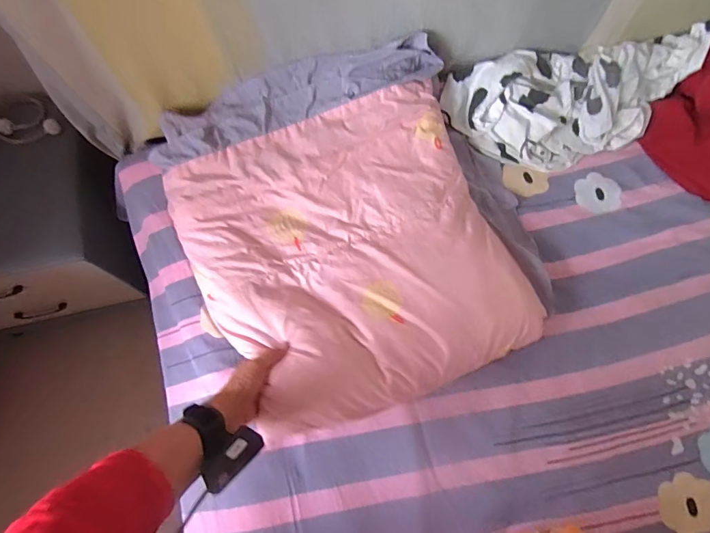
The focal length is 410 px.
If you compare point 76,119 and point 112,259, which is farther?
point 112,259

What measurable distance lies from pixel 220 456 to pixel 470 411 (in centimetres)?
37.9

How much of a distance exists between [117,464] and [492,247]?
559mm

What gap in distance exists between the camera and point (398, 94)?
675mm

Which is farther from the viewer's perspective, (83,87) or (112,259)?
(112,259)

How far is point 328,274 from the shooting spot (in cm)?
61.5

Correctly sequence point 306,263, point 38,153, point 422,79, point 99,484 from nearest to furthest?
point 99,484 < point 306,263 < point 422,79 < point 38,153

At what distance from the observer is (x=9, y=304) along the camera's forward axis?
0.829 m

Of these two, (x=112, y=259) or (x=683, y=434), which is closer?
(x=683, y=434)

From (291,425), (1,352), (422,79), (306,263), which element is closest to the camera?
(291,425)

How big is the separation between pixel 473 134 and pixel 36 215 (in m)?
0.899

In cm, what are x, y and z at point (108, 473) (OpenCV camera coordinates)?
(-21.4, 17.9, 35.1)

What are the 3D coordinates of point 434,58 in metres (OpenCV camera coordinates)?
(0.132, -0.347, 0.690)

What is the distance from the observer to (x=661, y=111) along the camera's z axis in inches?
30.68

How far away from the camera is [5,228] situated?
0.805 metres

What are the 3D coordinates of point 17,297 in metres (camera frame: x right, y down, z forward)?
(-0.684, 0.063, 0.816)

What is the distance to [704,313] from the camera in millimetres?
687

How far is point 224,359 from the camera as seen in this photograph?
63.7 centimetres

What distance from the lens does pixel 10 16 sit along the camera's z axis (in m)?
0.535

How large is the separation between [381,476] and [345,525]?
0.082m

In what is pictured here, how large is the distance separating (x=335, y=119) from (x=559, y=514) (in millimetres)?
684

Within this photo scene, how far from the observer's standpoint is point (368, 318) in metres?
0.587

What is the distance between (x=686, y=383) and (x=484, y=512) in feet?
1.279
